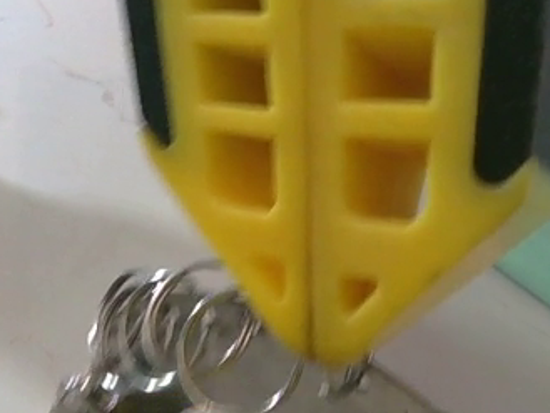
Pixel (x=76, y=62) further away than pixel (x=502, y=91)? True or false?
true

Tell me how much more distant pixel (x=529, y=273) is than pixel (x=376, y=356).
It's 6.8 centimetres farther away.

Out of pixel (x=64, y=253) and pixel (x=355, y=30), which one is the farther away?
That would be pixel (x=64, y=253).

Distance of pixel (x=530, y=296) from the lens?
Pixel (x=530, y=296) sits about 42.0 centimetres away.

